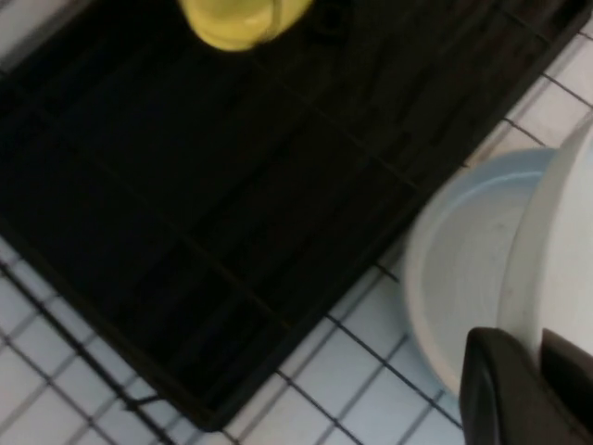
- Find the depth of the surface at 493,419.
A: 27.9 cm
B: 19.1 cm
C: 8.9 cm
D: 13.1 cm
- C
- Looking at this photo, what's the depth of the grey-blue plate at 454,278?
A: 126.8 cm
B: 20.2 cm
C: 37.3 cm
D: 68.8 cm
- C
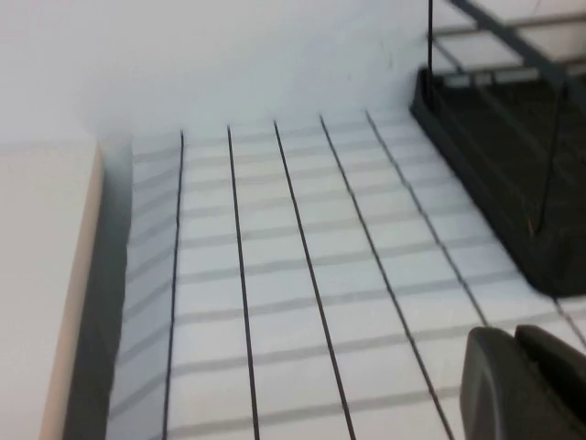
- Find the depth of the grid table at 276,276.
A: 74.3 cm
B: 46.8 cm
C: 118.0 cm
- B
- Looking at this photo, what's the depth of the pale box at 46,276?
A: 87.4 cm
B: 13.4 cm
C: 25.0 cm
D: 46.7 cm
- D
